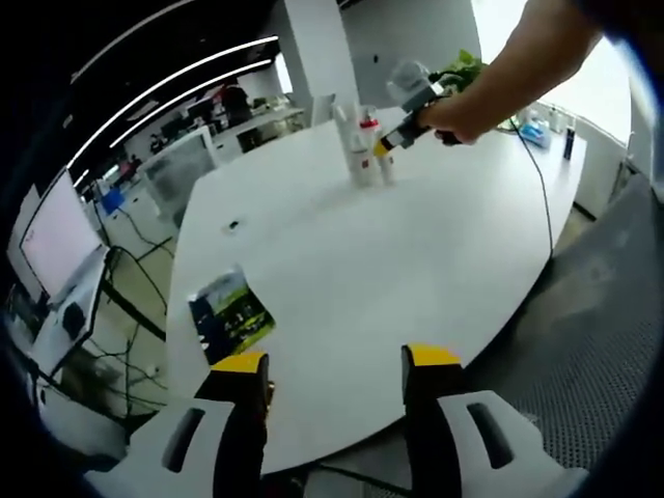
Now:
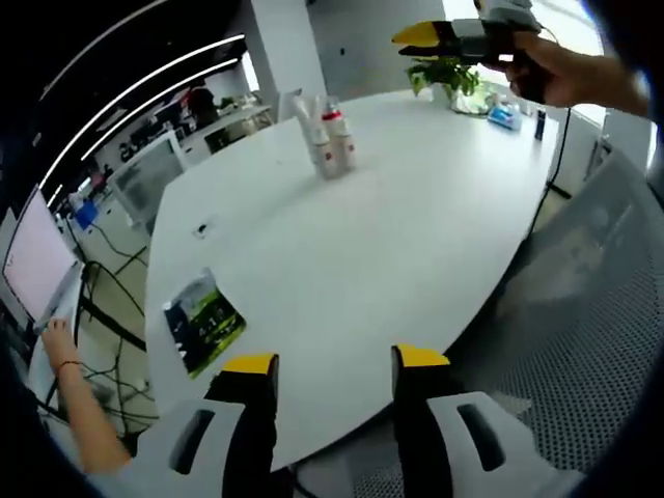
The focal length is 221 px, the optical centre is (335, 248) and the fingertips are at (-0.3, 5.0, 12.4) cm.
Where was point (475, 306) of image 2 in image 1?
[498, 325]
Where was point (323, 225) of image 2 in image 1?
[356, 232]
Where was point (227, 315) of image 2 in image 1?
[256, 313]
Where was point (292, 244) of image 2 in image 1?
[324, 248]
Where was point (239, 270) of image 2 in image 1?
[268, 268]
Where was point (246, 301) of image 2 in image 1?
[275, 300]
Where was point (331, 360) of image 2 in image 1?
[352, 364]
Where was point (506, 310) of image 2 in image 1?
[527, 331]
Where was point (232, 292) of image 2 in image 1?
[261, 290]
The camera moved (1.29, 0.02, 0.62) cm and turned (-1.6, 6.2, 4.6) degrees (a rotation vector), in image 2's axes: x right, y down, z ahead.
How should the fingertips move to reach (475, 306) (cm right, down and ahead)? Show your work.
Match in image 1: (498, 325)
Lens distortion: too large to triangulate
Depth ≈ 20.9 cm
Right of the camera ≈ 16.0 cm
Down from the camera ≈ 6.6 cm
From the fingertips = (right, down, depth) - fingertips = (16.0, 6.6, 20.9) - (-0.3, 5.0, 12.4) = (16.3, 1.6, 8.5) cm
Would closing now pinch that exact spot? no
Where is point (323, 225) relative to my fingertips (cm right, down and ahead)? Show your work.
Match in image 1: (356, 232)
Lens distortion: small
Without the rotation = (356, 232) rotated by (1.6, -6.2, -4.6) degrees = (330, 225)
Disparity in x = 330 - 323 = 7 px, too small to triangulate
Depth ≈ 34.9 cm
Right of the camera = (x - centre x) * depth / focal length = (323 - 335) * 34.9 / 221 = -1.9 cm
Down from the camera = (y - centre y) * depth / focal length = (225 - 248) * 34.9 / 221 = -3.6 cm
From the fingertips = (right, down, depth) - fingertips = (-1.9, -3.6, 34.9) - (-0.3, 5.0, 12.4) = (-1.6, -8.6, 22.5) cm
Would closing now pinch that exact spot? no
